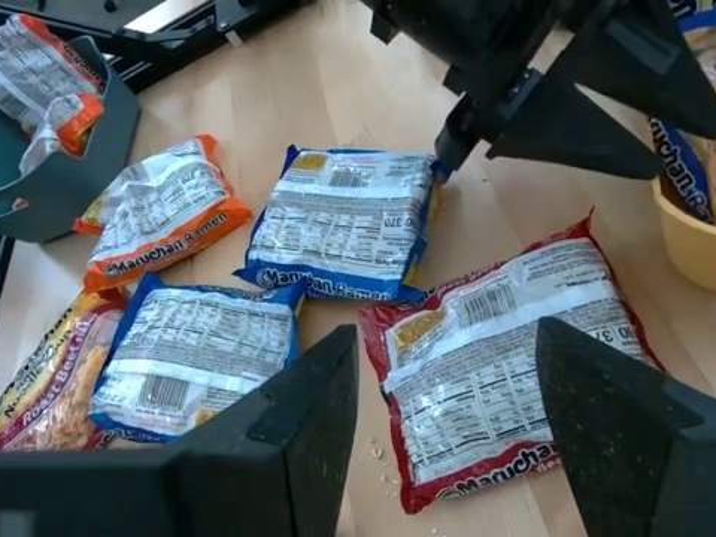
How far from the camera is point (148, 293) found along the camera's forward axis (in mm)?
363

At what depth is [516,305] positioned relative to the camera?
23.5 cm

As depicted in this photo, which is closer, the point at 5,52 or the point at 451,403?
the point at 451,403

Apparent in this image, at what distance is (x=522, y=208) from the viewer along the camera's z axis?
0.991ft

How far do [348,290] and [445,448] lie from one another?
0.374ft

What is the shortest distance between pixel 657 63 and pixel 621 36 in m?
0.019

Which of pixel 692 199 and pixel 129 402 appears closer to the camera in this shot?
pixel 692 199

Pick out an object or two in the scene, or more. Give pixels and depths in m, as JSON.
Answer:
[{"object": "red-edged packet", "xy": [509, 351], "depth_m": 0.225}]

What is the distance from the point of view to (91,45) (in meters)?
0.528

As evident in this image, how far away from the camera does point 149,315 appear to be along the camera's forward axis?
33.9cm

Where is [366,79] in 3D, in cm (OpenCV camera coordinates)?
(0.8, -16.8, 43.2)

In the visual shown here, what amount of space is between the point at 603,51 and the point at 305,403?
0.175m

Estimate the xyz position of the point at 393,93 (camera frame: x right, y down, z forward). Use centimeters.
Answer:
(3.0, -14.8, 40.7)

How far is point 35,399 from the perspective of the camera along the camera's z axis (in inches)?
14.18

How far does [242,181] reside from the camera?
0.434 metres

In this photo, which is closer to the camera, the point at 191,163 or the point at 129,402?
the point at 129,402

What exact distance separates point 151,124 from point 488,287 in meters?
0.455

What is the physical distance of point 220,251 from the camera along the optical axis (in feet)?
1.315
